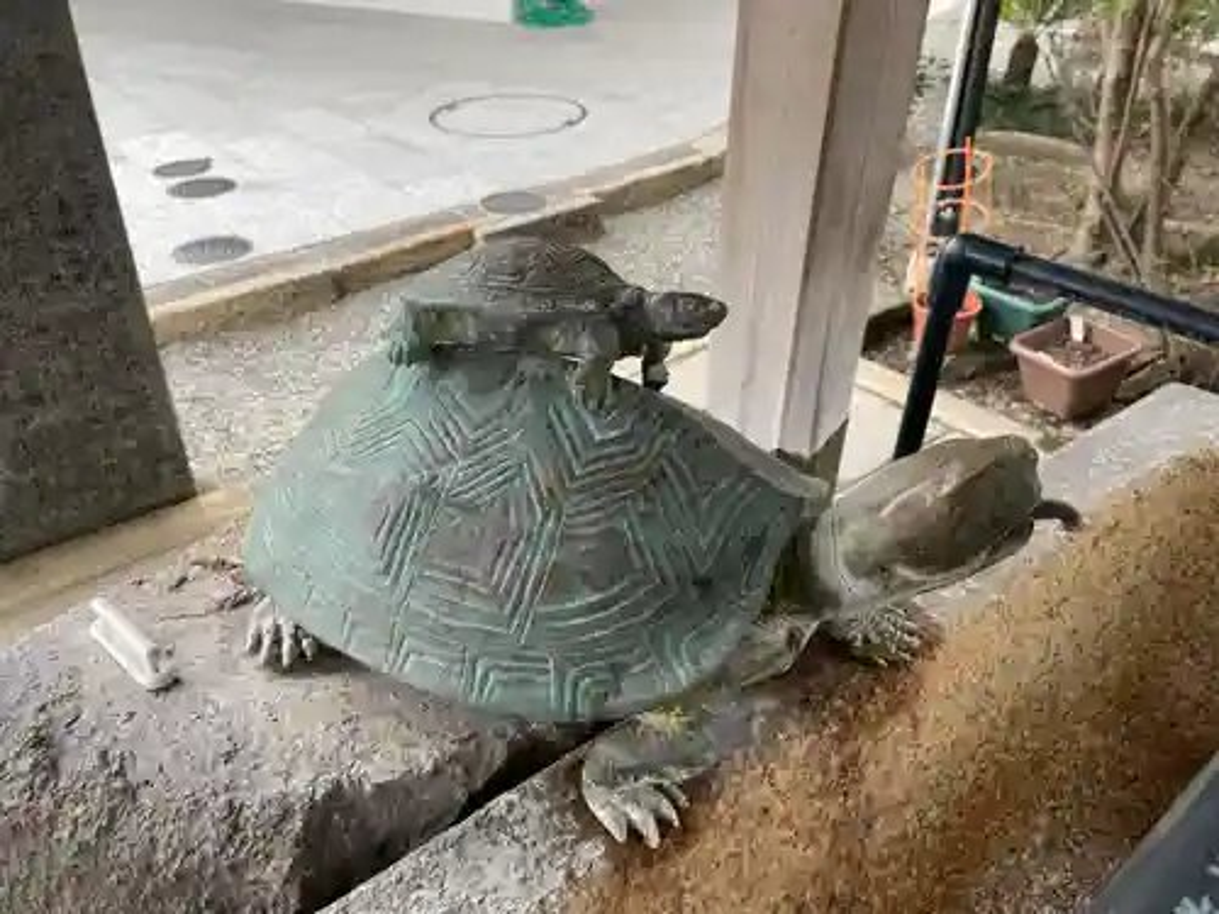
Prompt: I'd like to know the width of the rectangular planter seen at (x=1071, y=381). Report lengths in m. Leave out the unit.
Response: 0.28

Prompt: How far from the camera would you say the rectangular planter seen at (x=1071, y=381) is? Report lengths in m. Leave out the unit.
Response: 4.61

Prompt: Give me the depth of the green plant pot seen at (x=1012, y=310). Report lengths in m. Leave out the unit.
Response: 4.89

Prompt: Can you estimate how far the green plant pot seen at (x=1012, y=310) is from the rectangular planter seen at (x=1071, y=381)? Report lengths in m. Leave out the unit.
Response: 0.35

